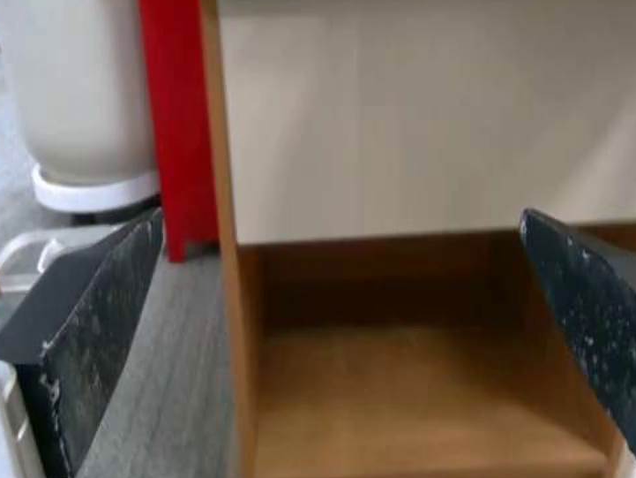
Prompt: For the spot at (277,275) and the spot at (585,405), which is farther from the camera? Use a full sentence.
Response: Checking the spot at (277,275) against the spot at (585,405), the farther from the camera turns out to be the spot at (277,275).

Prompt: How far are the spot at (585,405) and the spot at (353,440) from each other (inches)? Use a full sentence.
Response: Taking depth into account, the spot at (585,405) and the spot at (353,440) are 10.2 inches apart.

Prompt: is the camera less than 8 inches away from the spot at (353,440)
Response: no

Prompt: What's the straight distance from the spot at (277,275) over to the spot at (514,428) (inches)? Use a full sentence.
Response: The estimated distance from the spot at (514,428) to the spot at (277,275) is 14.7 inches.

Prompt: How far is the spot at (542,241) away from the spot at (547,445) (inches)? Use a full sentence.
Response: The Euclidean distance from the spot at (542,241) to the spot at (547,445) measures 17.3 inches.

